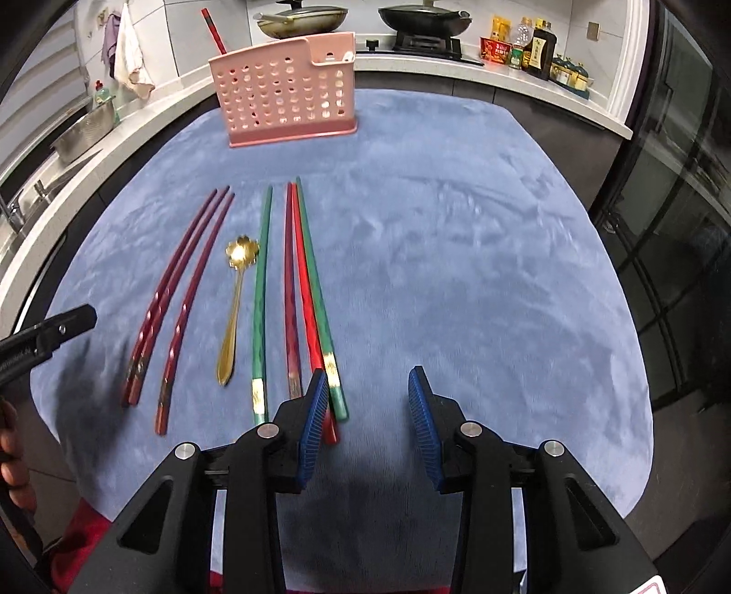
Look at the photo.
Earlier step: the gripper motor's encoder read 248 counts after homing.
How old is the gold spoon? Can't tell from the photo
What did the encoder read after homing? The encoder read 248 counts after homing.
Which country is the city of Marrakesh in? Morocco
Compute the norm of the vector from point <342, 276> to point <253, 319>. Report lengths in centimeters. 7.0 centimetres
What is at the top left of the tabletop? A pink plastic basket with holes
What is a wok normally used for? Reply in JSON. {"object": "wok", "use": "frying and stir-frying food"}
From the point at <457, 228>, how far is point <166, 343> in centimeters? 25.3 centimetres
